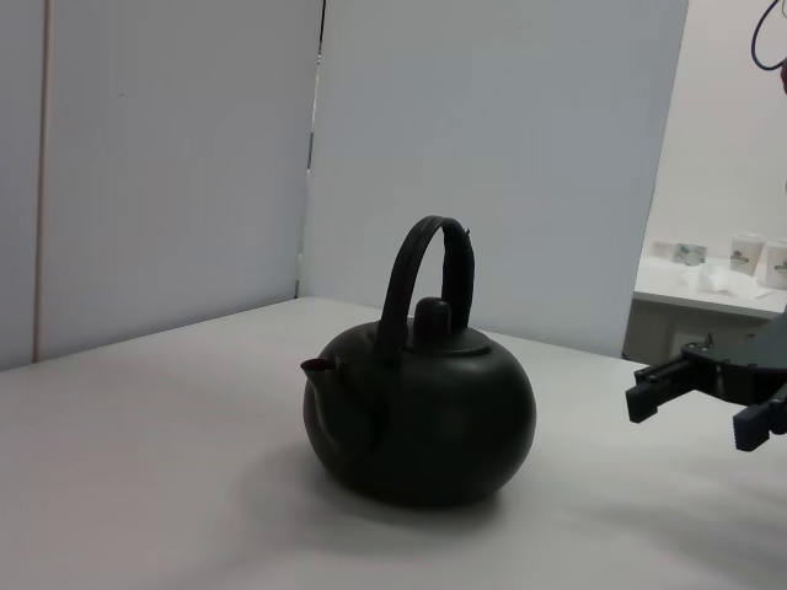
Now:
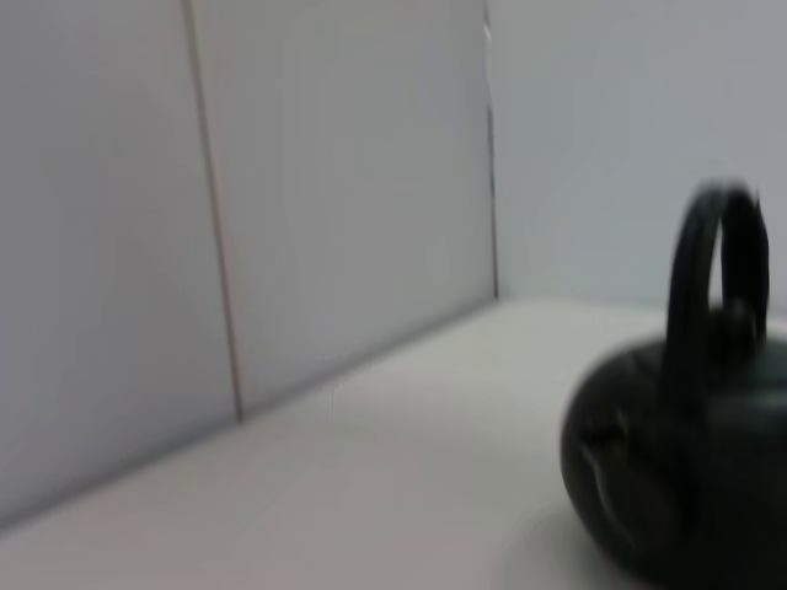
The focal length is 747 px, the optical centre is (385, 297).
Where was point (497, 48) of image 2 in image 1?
[326, 77]
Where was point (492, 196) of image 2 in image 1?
[305, 204]
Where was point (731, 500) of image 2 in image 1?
[406, 431]
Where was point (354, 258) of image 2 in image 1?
[167, 234]
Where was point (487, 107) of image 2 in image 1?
[311, 126]
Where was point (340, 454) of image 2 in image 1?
[125, 396]
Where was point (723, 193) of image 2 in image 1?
[438, 220]
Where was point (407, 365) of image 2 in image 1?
[202, 337]
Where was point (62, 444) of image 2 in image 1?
out of view
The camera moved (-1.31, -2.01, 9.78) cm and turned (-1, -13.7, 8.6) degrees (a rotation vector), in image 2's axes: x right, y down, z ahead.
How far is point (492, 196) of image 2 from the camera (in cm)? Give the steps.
Same point in image 1: (305, 204)
Lens distortion: small
Without the rotation = (305, 204) rotated by (1, 13.7, -8.6) degrees = (470, 190)
Parallax in x = 470 - 492 = -22 px
Pixels from centre = 470 - 385 = 85 px
Depth = (focal length * move right - pixels from centre * move ahead) / parallax = (747 * (-1.31) - 85 * 9.78) / (-22) = (-978.57 - 831.3) / (-22) = -1809.87 / (-22) = 82.3 cm
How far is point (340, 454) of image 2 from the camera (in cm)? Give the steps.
Same point in image 1: (125, 396)
Lens distortion: small
Without the rotation = (125, 396) rotated by (1, 13.7, -8.6) degrees = (328, 401)
Parallax in y = 401 - 454 = -53 px
Pixels from centre = 401 - 297 = 104 px
Depth = (focal length * move down - pixels from centre * move ahead) / parallax = (747 * (-2.01) - 104 * 9.78) / (-53) = (-1501.47 - 1017.12) / (-53) = -2518.59 / (-53) = 47.5 cm
